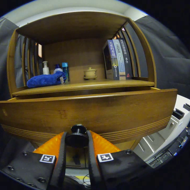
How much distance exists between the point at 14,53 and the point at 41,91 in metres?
0.25

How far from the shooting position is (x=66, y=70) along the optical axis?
1.616 ft

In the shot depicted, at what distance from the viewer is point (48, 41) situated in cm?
43.3

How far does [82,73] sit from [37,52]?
0.35m

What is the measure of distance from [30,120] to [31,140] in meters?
0.07

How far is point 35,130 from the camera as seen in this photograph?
0.14 meters

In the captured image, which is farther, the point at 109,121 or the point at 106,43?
the point at 106,43

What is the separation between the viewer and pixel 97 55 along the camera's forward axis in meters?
0.54

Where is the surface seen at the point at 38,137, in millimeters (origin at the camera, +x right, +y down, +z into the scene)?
(-123, 112, 141)

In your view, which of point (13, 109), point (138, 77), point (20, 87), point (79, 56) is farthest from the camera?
point (79, 56)

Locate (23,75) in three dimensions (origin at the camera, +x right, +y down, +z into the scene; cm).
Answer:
(-31.6, -11.1, 28.6)

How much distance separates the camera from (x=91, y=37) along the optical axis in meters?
0.49

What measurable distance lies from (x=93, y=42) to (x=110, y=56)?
0.27 meters

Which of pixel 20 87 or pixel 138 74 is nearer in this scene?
pixel 20 87

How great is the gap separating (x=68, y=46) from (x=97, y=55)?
0.736 feet

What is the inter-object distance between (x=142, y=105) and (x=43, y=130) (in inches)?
8.05

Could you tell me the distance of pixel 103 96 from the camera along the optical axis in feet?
0.43

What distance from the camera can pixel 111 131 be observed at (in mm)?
153

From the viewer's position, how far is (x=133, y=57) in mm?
362

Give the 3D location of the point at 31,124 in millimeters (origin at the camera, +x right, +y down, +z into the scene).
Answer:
(-126, 70, 133)

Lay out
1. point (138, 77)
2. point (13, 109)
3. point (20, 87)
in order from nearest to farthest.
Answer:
point (13, 109)
point (20, 87)
point (138, 77)

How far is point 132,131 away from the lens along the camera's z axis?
15.9cm

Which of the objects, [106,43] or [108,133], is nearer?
[108,133]
